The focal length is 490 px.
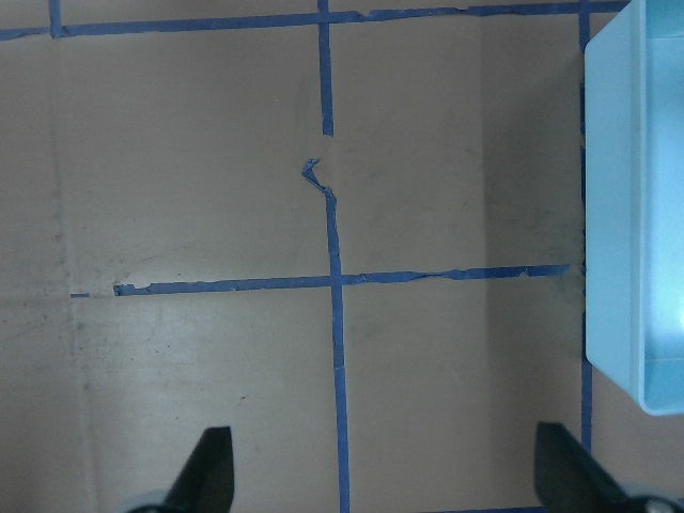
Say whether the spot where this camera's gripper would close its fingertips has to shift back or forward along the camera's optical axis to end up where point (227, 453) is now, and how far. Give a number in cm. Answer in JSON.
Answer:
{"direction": "back", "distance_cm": 2.2}

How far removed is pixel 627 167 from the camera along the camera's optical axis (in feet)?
1.24

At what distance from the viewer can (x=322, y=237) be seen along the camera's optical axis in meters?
0.47

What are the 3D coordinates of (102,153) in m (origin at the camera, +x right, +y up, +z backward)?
(-0.228, 0.093, -0.457)

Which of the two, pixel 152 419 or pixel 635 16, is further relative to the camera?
pixel 152 419

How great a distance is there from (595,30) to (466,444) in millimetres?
408

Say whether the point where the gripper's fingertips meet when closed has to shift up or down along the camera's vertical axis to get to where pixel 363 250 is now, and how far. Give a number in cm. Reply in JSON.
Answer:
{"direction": "up", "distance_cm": 6.3}

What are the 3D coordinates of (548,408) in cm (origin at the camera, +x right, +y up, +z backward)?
(19.6, -15.2, -48.2)

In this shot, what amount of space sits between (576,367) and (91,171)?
0.50m

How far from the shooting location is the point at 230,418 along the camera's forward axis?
481 millimetres

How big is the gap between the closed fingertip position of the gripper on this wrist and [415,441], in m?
0.35

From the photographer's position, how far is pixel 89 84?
0.45 meters

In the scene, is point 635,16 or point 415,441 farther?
point 415,441

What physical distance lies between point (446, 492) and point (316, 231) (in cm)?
28.8

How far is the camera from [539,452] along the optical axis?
0.14m

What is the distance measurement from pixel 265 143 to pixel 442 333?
246mm

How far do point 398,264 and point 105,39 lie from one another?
1.111 feet

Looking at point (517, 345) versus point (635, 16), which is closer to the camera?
point (635, 16)

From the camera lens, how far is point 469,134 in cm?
45.7

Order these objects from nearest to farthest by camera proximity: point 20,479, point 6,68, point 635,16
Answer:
point 635,16 → point 6,68 → point 20,479

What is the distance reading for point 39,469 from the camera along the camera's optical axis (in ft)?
1.59

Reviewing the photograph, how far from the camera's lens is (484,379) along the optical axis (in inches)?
18.85

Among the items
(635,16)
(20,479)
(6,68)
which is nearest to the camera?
(635,16)

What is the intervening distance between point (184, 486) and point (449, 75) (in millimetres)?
423

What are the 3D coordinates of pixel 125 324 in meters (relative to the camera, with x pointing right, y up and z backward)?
(-0.213, -0.068, -0.472)

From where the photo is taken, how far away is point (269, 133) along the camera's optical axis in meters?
0.46

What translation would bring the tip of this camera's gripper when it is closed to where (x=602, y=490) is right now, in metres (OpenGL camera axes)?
(0.046, 0.007, 0.049)
